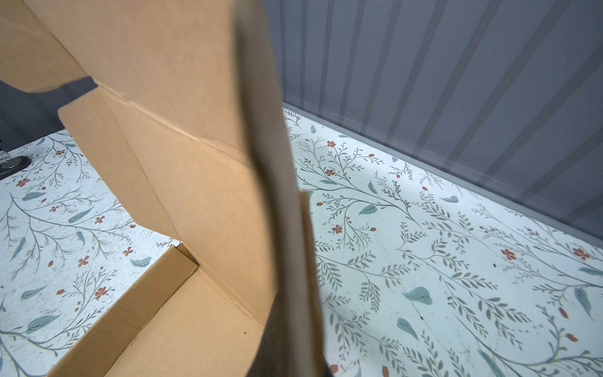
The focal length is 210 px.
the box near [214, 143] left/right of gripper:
left
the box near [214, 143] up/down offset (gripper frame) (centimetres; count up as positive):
7
